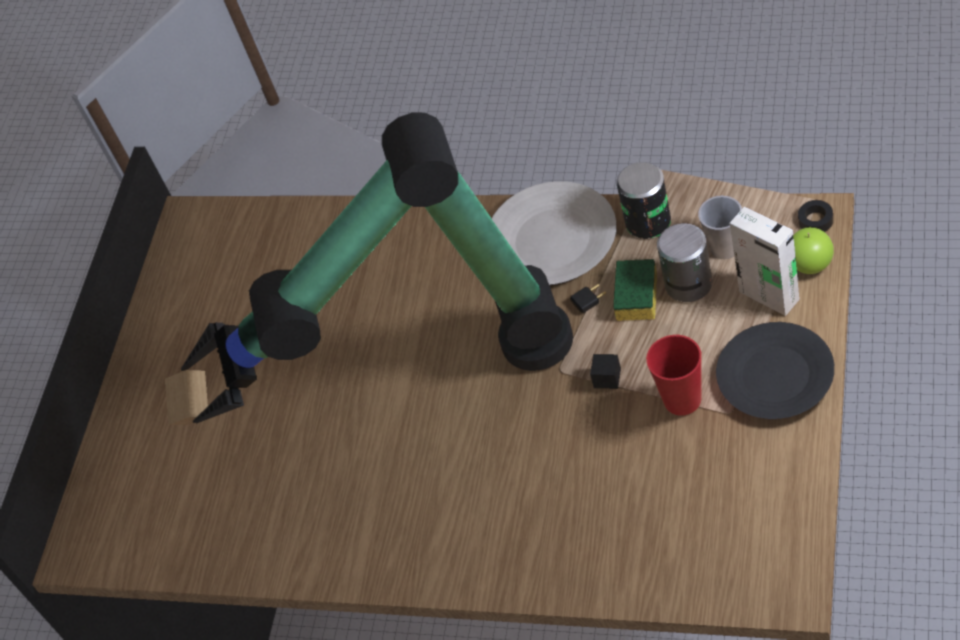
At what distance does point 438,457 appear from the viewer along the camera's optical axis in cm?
257.1

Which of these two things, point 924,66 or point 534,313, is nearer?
point 534,313

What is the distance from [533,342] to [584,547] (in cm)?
33.2

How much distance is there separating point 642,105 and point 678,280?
163.7 centimetres

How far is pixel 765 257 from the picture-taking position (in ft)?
8.21

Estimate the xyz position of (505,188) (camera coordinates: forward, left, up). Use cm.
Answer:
(409.5, -6.1, 31.5)

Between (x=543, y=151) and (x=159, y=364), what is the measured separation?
1584 mm

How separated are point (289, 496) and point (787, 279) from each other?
2.671 ft

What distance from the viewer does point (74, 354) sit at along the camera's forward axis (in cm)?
270.2

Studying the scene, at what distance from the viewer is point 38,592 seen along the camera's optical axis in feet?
8.55

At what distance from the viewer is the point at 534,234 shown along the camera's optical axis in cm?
278.4

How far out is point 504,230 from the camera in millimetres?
2791

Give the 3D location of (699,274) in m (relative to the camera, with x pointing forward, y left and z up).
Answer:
(2.590, -0.333, 0.069)

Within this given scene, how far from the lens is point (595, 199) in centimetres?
278.2

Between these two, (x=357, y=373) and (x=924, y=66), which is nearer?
(x=357, y=373)

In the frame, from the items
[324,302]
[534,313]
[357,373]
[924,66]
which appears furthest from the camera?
[924,66]

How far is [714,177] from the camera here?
3.98 m
